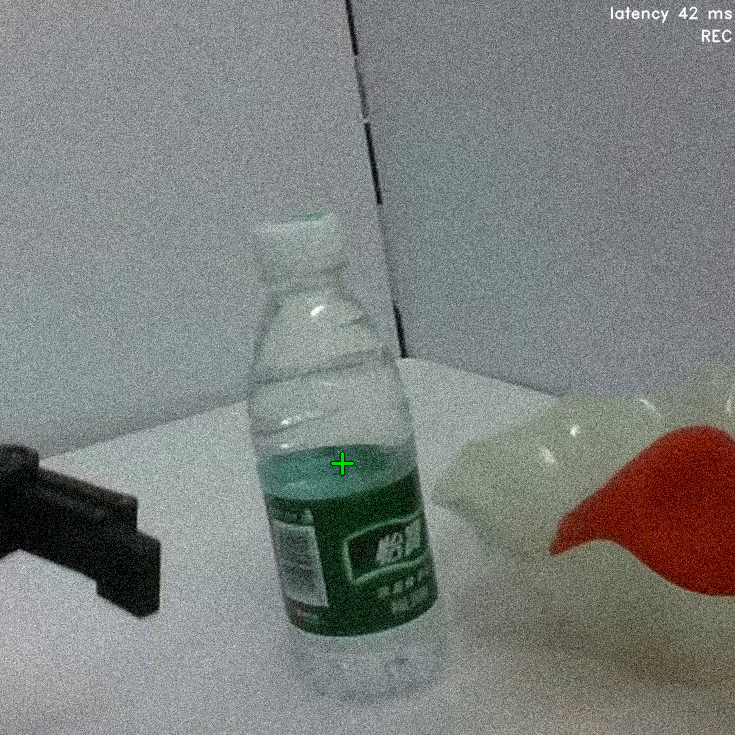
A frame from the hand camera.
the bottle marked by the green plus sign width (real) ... 6 centimeters
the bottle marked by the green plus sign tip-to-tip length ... 18 centimeters
